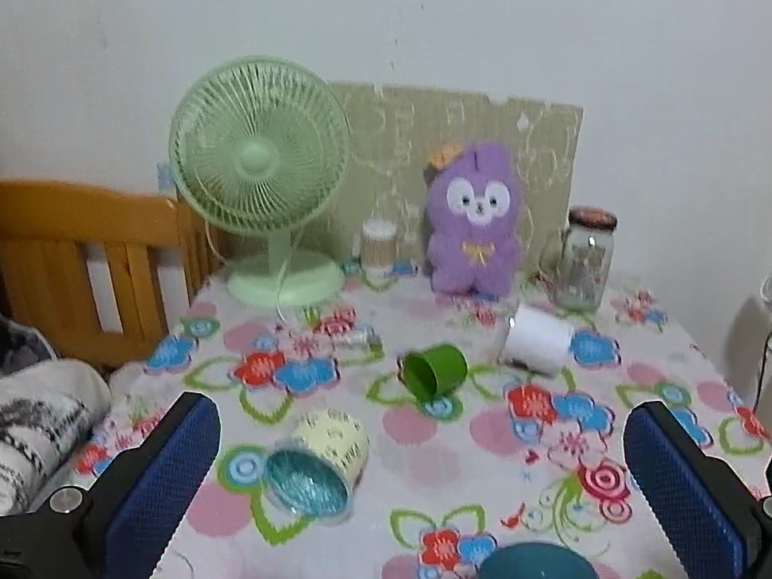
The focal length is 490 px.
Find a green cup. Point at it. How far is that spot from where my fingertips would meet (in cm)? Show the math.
Where the fingertips would meet: at (416, 384), depth ≈ 13.1 cm
Green cup: at (434, 371), depth ≈ 46.4 cm
Forward = object depth - fingertip depth = 46.4 - 13.1 = 33.3 cm
Right of the fingertips ≈ 1.6 cm
Down from the fingertips ≈ 7.6 cm
Straight-line distance = √(forward² + right² + down²) = √(33.3² + 1.6² + 7.6²) = 34.2 cm
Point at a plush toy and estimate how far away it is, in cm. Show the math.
Position in the image: (473, 195)
Edge pixels: (472, 144), (475, 290)
Span in the image = √((475 - 472)² + (290 - 144)²) = 146 px
True span ≈ 21.7 cm
Depth = focal length × true span / span in the image = 490 × 21.7 / 146 = 72.8 cm
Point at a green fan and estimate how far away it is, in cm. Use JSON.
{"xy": [261, 141], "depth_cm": 50.9}
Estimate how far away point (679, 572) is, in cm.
28.3
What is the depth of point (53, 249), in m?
0.73
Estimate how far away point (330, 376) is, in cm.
51.1
